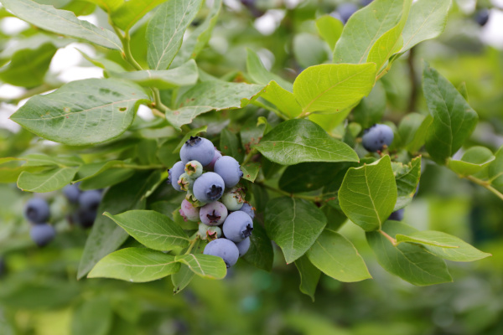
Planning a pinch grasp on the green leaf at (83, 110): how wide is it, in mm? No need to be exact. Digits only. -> 26
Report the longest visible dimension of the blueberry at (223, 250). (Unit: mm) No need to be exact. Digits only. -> 14
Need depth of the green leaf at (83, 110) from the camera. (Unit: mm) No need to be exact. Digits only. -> 259
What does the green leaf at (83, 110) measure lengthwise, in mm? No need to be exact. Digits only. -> 58
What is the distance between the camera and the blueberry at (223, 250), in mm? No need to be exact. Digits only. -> 251
